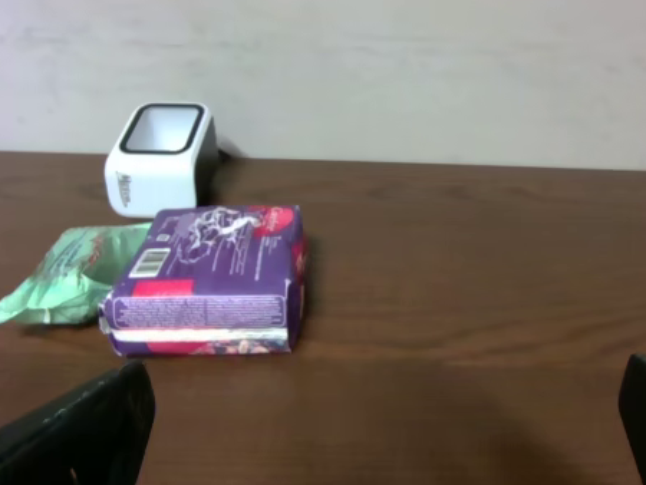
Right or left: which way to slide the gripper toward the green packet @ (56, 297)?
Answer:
left
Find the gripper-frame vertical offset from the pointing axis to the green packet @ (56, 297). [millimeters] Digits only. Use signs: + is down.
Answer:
99
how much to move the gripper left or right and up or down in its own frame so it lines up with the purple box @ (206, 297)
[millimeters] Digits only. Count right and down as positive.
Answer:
(-109, 86)
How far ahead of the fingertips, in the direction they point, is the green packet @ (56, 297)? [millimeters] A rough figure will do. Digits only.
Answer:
193
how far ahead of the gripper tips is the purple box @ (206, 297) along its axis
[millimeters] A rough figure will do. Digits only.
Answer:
174
